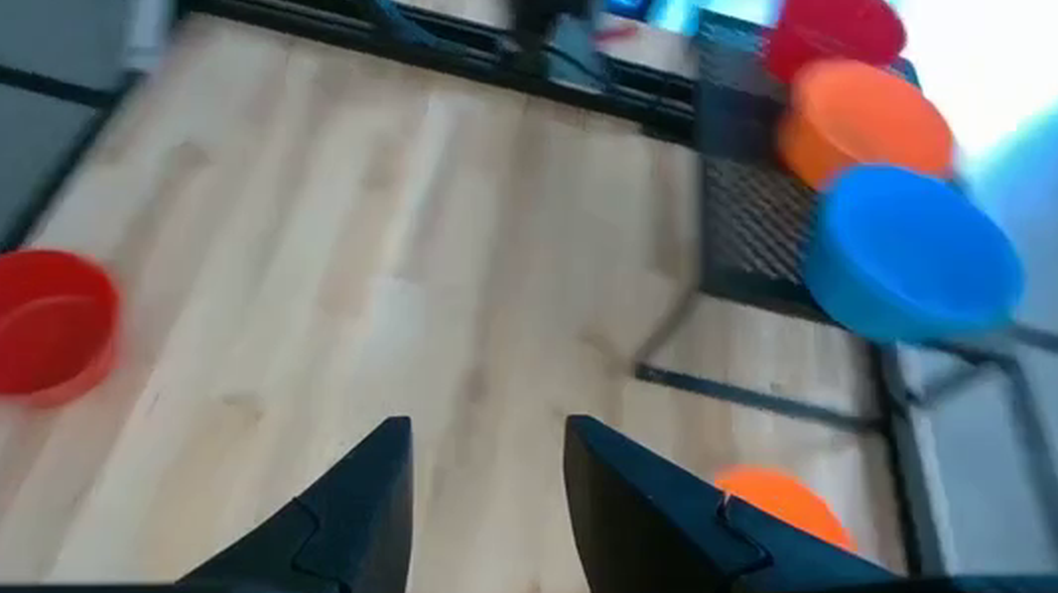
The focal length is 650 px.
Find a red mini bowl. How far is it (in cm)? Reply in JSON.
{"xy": [22, 318], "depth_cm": 47.7}
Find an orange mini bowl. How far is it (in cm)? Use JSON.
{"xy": [862, 119], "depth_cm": 47.2}
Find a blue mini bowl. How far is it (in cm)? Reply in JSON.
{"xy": [914, 266], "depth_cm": 42.5}
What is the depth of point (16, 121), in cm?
165.4
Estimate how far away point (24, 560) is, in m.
0.401
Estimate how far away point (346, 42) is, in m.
0.691
